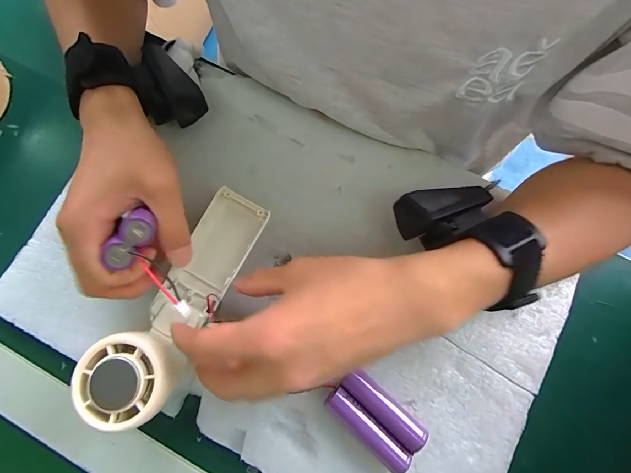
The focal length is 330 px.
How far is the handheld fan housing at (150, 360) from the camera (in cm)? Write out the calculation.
Endpoints: (267, 210), (89, 426)
Real span ≈ 19.3 cm
Apparent span = √((267 − 89)² + (426 − 210)²) = 280 px
Depth = focal length × real span / apparent span = 330 × 19.3 / 280 = 22.7 cm
